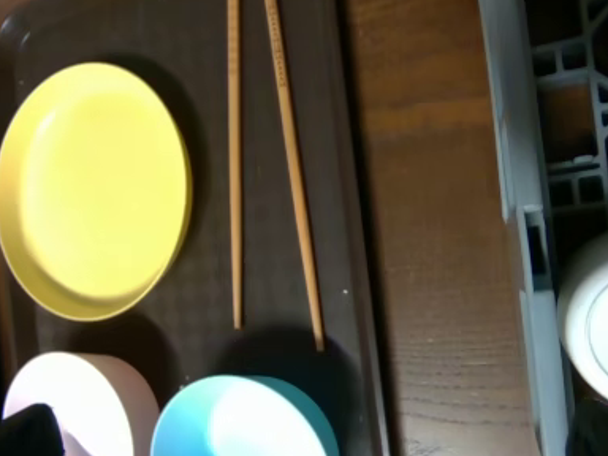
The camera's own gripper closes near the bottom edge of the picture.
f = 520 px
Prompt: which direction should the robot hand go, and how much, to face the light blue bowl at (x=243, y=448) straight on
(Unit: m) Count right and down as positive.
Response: [-0.042, 0.186]

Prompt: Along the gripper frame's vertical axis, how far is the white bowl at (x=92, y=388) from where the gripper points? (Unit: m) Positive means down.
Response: 0.168

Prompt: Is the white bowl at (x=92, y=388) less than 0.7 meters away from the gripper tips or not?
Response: Yes

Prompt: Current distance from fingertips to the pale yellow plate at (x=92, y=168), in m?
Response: 0.345

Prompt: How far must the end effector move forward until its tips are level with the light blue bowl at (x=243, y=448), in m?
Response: 0.187

